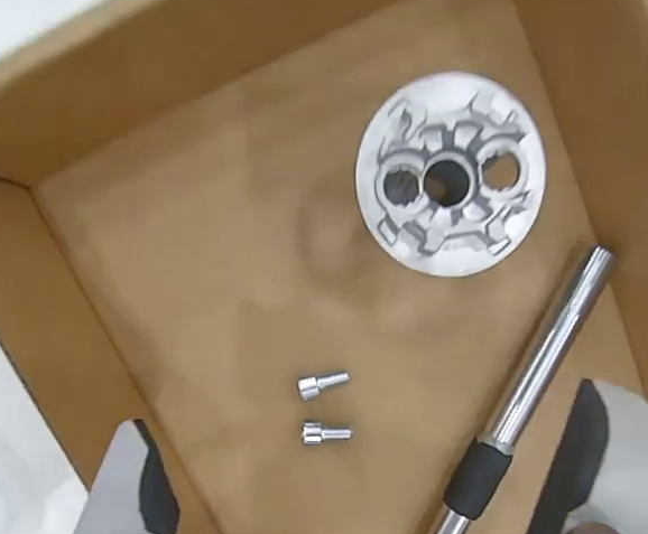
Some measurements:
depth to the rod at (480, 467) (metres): 0.21
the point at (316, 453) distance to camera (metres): 0.23
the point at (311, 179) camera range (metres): 0.23
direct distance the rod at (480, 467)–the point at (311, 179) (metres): 0.14
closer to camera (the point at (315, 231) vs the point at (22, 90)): point at (22, 90)
